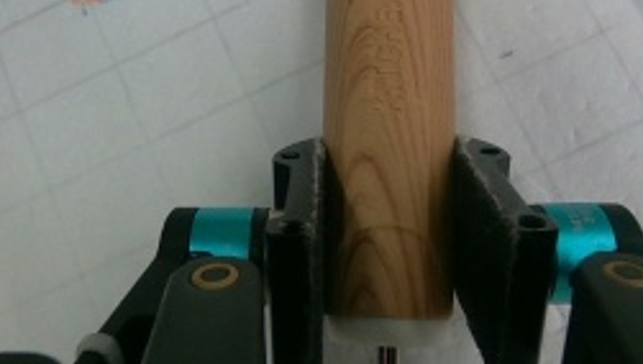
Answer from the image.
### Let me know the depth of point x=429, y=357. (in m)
~0.108 m

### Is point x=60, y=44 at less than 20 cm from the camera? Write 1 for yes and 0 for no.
1

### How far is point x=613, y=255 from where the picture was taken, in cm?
~6.8 cm

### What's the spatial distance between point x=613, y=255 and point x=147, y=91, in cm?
~9.5 cm

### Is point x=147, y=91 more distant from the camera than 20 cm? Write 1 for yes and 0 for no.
0

